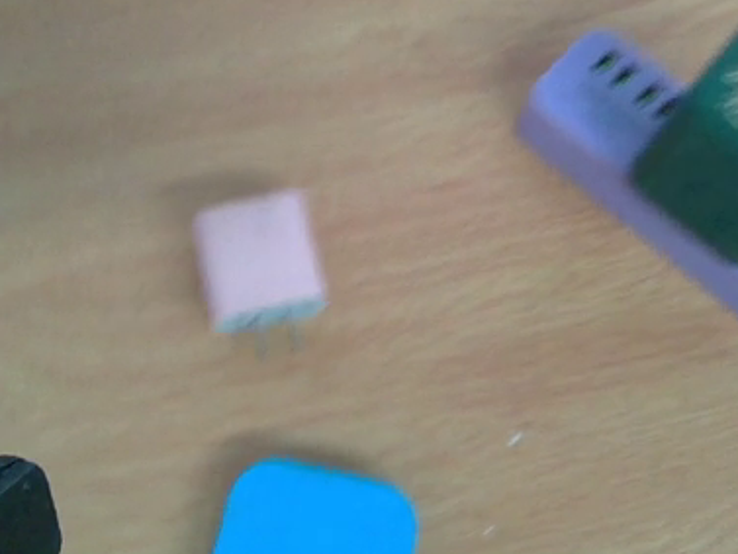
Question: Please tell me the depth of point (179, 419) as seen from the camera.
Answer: Relative to the camera, point (179, 419) sits at a depth of 28.7 cm.

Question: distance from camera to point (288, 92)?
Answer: In this image, the depth of point (288, 92) is roughly 32.7 cm.

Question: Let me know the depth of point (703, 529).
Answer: From the viewpoint of this photo, point (703, 529) is 28.2 cm away.

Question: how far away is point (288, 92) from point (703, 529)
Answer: In the real scene, point (703, 529) and point (288, 92) are separated by 23.8 cm, point to point.

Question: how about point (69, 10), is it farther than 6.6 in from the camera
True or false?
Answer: True.

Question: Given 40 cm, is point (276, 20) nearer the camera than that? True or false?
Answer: True.

